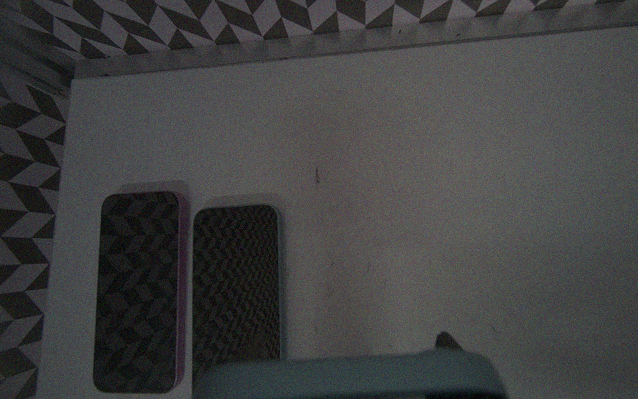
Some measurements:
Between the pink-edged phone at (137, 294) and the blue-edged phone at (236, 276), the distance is 3.3 inches.
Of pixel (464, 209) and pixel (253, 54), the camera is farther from pixel (253, 54).
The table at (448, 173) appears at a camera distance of 7.1 inches.
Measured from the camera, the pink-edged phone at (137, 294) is 7.1 inches away.
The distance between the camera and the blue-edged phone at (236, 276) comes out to 6.9 inches.
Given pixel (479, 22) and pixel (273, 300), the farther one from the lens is pixel (479, 22).
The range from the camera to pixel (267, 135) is 7.8 inches.
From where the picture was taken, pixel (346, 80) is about 7.8 inches away.
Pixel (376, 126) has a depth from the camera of 7.5 inches.
